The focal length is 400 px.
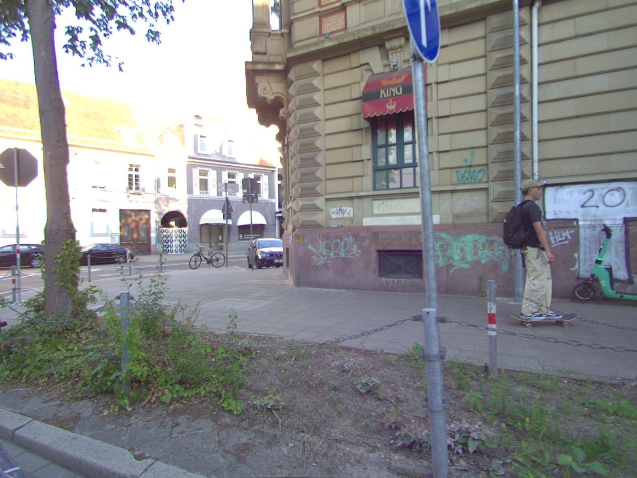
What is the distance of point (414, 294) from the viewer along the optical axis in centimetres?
767

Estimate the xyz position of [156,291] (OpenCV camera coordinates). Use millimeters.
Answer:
(-3889, 1222, 9305)

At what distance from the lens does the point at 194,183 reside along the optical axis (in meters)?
34.8

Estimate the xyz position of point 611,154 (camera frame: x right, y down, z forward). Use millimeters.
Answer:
(4673, -1313, 6650)

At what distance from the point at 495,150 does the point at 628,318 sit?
10.4 feet

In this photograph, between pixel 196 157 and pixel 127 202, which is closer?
pixel 127 202

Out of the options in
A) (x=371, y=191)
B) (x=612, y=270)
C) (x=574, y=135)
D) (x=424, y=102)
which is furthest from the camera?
(x=371, y=191)

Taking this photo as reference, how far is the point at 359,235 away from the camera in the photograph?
8214 millimetres

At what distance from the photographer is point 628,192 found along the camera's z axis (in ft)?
21.5

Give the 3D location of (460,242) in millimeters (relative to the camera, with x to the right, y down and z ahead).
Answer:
(2577, 60, 7421)

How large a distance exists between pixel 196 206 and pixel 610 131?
32.3m

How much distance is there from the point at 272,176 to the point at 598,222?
35.8 m

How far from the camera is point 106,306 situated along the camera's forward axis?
25.0 ft

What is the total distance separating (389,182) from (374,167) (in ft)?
1.48

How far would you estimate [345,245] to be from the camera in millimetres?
8384

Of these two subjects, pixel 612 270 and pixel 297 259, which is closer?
pixel 612 270

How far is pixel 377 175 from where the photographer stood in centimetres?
839

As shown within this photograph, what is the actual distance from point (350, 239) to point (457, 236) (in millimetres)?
2075

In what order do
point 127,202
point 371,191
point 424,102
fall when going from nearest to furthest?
point 424,102 < point 371,191 < point 127,202

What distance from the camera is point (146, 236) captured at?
32.1 m

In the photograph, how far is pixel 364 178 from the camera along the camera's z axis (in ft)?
27.3

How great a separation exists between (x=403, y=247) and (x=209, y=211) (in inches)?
1196

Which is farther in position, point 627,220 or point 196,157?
point 196,157
